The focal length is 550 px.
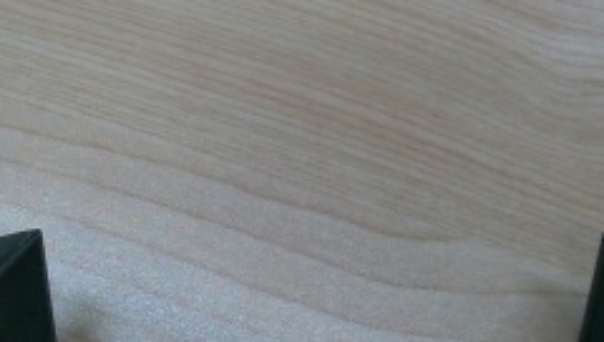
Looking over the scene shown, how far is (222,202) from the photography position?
4.26 inches

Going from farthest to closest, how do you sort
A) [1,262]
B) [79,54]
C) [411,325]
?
[79,54] → [411,325] → [1,262]

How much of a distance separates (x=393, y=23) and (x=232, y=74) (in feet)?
0.133

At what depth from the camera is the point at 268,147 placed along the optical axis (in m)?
0.115

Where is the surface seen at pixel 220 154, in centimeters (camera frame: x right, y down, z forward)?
(-1.7, -0.3, 11.4)

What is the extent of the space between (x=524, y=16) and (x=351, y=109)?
51 mm

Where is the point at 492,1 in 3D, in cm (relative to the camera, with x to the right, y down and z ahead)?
(4.6, -4.1, 13.9)

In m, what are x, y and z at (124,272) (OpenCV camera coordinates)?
(-0.033, 0.019, 0.100)

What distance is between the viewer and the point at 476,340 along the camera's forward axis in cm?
9.7

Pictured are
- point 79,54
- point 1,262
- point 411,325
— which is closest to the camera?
point 1,262

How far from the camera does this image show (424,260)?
0.340ft

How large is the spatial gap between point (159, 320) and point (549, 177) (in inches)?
3.22

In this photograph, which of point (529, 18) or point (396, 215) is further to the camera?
point (529, 18)

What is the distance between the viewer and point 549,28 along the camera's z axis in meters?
0.135

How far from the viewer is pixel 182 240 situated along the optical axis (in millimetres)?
104

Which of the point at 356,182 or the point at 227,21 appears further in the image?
the point at 227,21

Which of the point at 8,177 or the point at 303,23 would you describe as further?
the point at 303,23

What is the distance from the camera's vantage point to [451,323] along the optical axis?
0.098 m

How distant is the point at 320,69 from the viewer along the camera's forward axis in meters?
0.126

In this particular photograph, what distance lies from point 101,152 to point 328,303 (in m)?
0.056

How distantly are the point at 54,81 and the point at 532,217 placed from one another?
106 millimetres

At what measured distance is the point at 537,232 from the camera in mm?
108

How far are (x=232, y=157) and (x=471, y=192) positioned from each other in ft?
0.160
